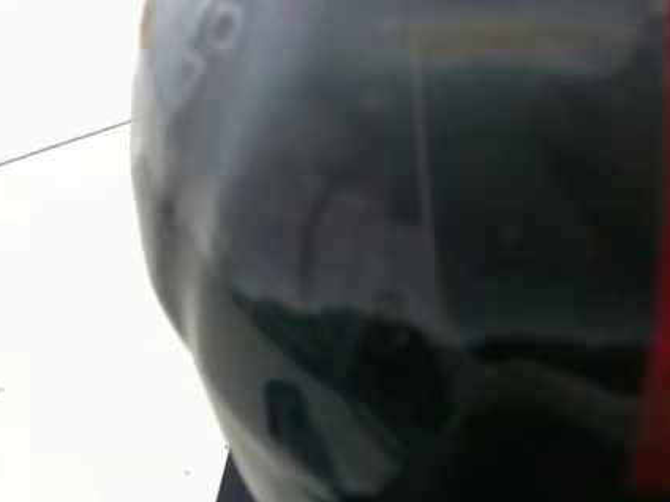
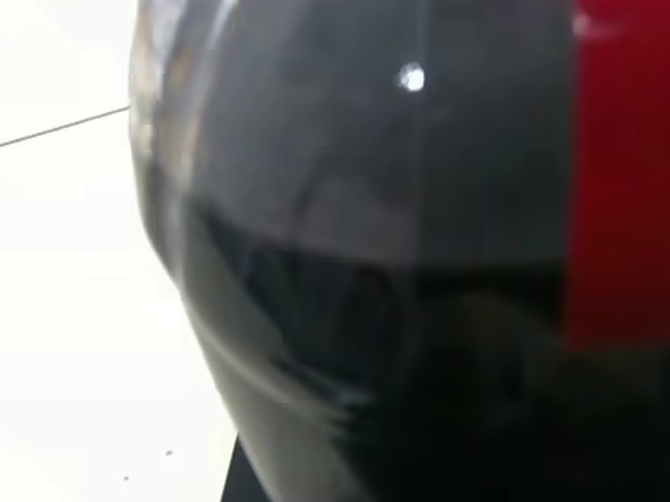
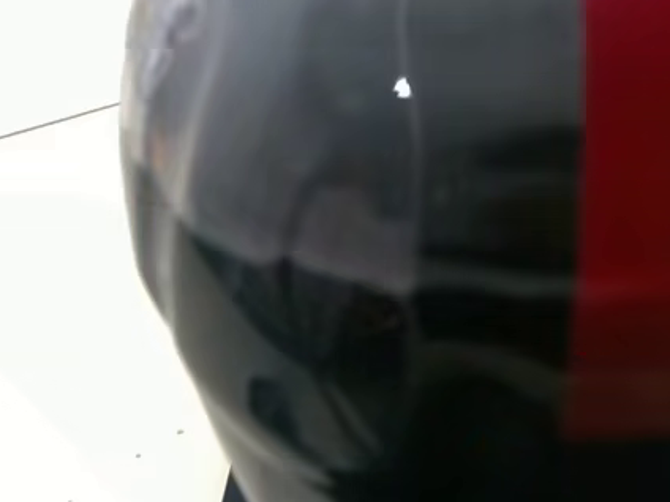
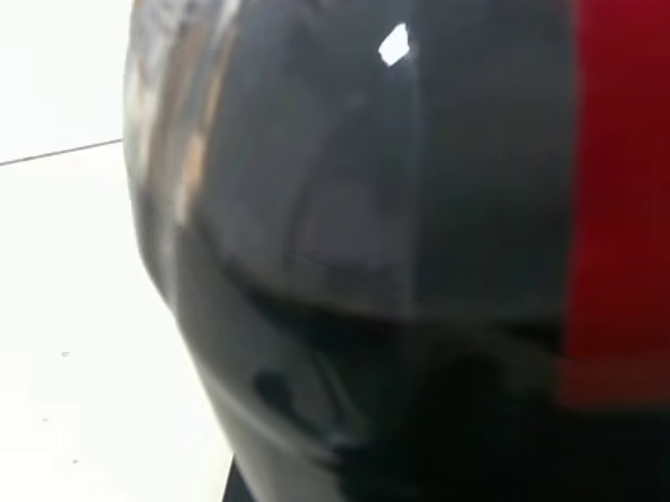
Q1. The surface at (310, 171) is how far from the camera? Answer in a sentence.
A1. In this image, the depth of the surface at (310, 171) is roughly 13.8 centimeters.

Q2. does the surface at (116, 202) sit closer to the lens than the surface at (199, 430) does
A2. Nope.

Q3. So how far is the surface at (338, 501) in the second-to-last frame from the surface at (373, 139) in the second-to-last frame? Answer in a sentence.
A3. The surface at (373, 139) in the second-to-last frame lies at a distance from the surface at (338, 501) in the second-to-last frame of about 5.4 centimeters.

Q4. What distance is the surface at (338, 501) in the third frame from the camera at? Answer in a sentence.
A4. Along the camera's viewing axis, the surface at (338, 501) in the third frame is 9.0 centimeters out.

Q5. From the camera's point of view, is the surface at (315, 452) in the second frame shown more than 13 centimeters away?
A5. Nope.

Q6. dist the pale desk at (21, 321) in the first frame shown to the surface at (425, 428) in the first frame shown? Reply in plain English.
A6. Straight-line distance, the pale desk at (21, 321) in the first frame shown to the surface at (425, 428) in the first frame shown: 13.3 centimeters.

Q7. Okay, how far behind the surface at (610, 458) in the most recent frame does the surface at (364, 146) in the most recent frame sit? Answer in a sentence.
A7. The range offset of the surface at (364, 146) in the most recent frame beyond the surface at (610, 458) in the most recent frame is 3.9 centimeters.

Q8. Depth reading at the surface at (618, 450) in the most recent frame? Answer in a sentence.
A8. The photo places the surface at (618, 450) in the most recent frame at a depth of 8.8 centimeters.

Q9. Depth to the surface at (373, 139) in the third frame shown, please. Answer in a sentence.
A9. The depth of the surface at (373, 139) in the third frame shown is 9.8 centimeters.

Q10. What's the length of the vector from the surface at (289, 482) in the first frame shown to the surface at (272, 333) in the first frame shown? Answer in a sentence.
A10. Measured point to point, the surface at (289, 482) in the first frame shown and the surface at (272, 333) in the first frame shown are 3.0 centimeters apart.

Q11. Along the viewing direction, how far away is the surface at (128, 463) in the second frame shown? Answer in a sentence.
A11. The surface at (128, 463) in the second frame shown appears at a camera distance of 13.7 centimeters.

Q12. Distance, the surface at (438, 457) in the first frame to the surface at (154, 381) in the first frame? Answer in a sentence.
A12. The distance of the surface at (438, 457) in the first frame from the surface at (154, 381) in the first frame is about 9.0 centimeters.

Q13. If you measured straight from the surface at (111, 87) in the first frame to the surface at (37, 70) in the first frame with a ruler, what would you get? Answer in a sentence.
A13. Going straight from the surface at (111, 87) in the first frame to the surface at (37, 70) in the first frame covers 4.9 centimeters.

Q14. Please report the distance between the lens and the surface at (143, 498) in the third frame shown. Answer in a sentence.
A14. In camera coordinates, the surface at (143, 498) in the third frame shown has a depth of 13.1 centimeters.

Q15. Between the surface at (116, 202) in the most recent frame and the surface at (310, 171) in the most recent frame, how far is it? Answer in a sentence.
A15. The distance separating the surface at (310, 171) in the most recent frame and the surface at (116, 202) in the most recent frame is roughly 10.6 centimeters.

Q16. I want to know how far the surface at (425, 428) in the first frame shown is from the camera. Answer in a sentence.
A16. The depth of the surface at (425, 428) in the first frame shown is 8.2 centimeters.

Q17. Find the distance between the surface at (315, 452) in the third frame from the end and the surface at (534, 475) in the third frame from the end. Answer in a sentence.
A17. A string stretched from the surface at (315, 452) in the third frame from the end to the surface at (534, 475) in the third frame from the end would measure 3.2 centimeters.

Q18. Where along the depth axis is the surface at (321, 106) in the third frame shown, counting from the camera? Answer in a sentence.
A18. By my estimate, the surface at (321, 106) in the third frame shown is 10.3 centimeters from the camera.

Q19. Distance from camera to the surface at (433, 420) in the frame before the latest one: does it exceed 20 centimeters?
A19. Nope.

